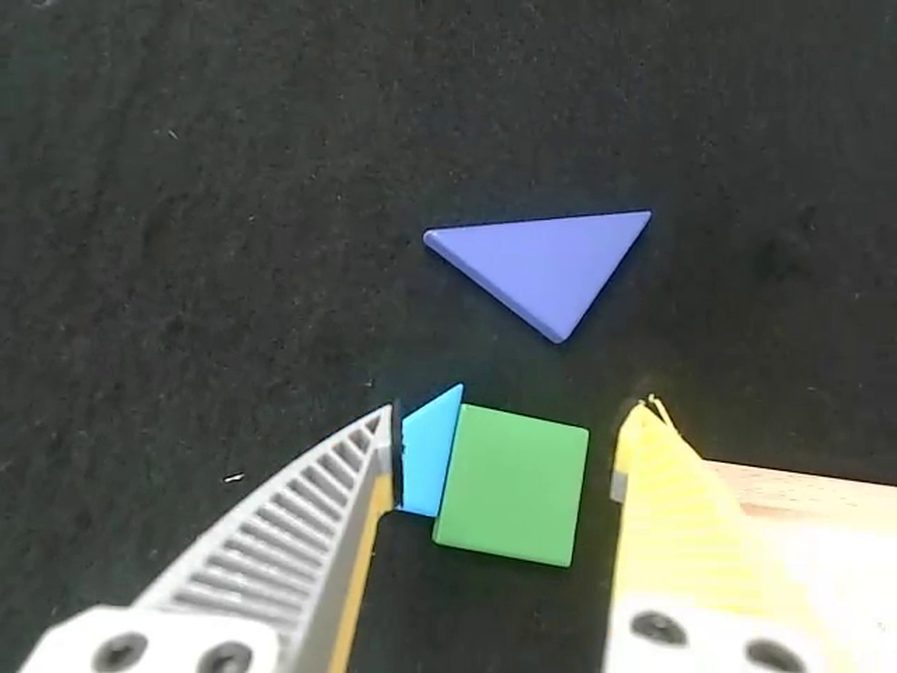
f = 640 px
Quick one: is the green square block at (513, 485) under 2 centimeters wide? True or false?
false
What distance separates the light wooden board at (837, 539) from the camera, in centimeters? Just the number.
17.6
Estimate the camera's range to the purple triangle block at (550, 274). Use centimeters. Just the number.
17.1
